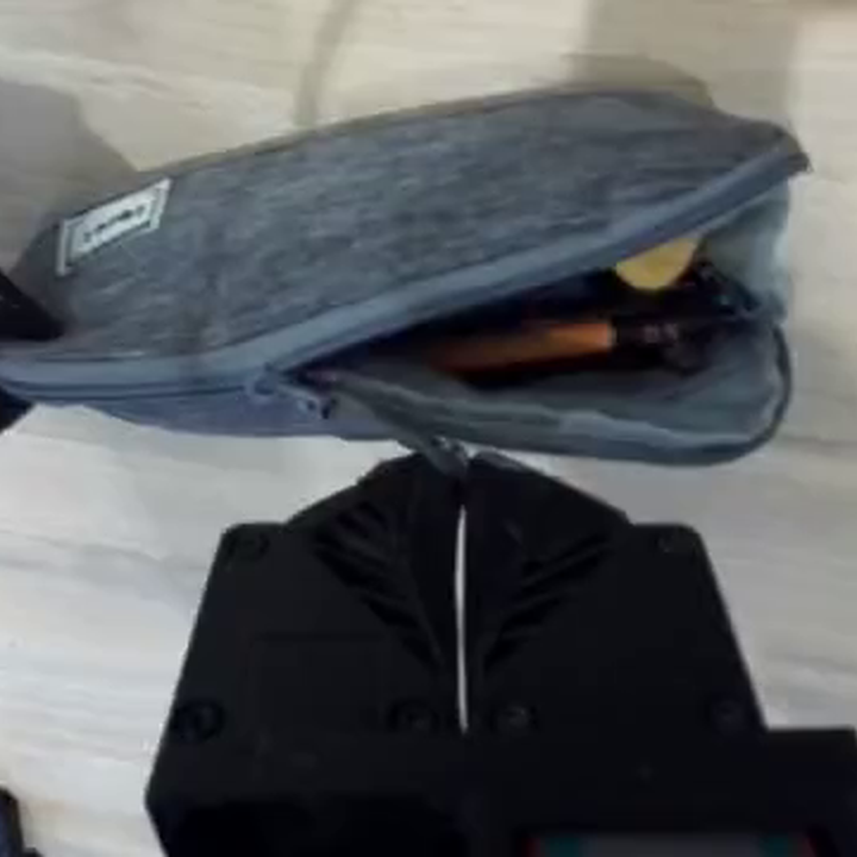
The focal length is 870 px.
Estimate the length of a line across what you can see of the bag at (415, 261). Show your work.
Physical span ≈ 21.7 cm
Edge pixels: (39, 238), (782, 284)
Span in the image = √((782 - 39)² + (284 - 238)²) = 744 px
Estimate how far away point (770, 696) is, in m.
0.346
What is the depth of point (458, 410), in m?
0.215
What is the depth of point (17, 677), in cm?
38.2
